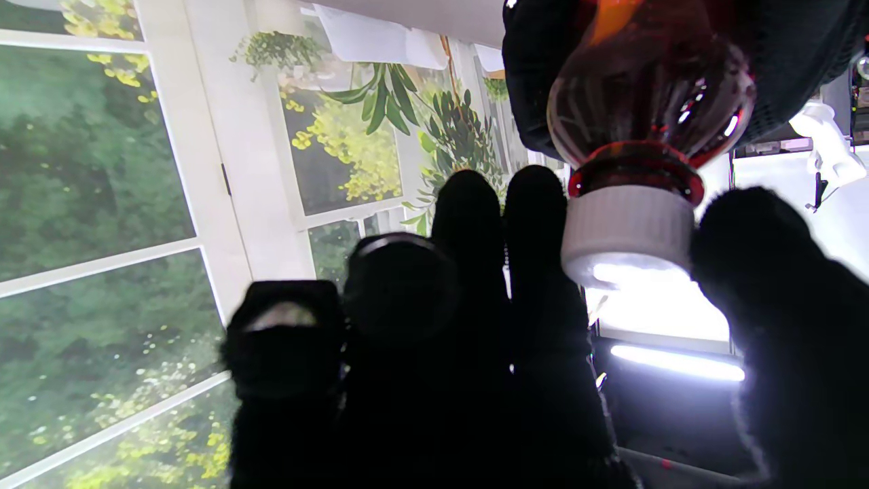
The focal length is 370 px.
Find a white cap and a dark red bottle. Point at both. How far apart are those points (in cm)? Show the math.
White cap: pixel (627, 235), depth: about 7.6 cm
Dark red bottle: pixel (648, 94), depth: about 8.7 cm
Offset across the image: about 3.5 cm
Depth offset = 8.7 - 7.6 = 1.1 cm
Total distance = sqrt(offset across the image^2 + depth offset^2) = sqrt(3.5^2 + 1.1^2) = 3.7 cm
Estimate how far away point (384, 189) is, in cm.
62.8
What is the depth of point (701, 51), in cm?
8.6
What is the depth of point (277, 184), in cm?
49.3
